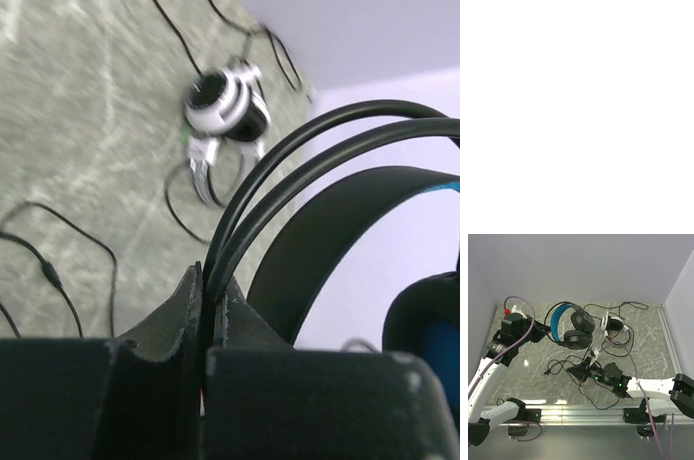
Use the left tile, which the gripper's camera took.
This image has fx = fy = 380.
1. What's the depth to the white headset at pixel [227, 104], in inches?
I'd estimate 20.2 inches.
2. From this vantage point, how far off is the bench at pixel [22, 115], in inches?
Maybe 15.2 inches.
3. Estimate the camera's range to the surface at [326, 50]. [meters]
Its depth is about 0.778 meters.
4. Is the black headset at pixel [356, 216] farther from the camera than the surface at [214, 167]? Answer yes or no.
no
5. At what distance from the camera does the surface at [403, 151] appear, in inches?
Its depth is about 31.8 inches.
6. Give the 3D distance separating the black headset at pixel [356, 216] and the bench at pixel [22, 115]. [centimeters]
approx 38.3 centimeters
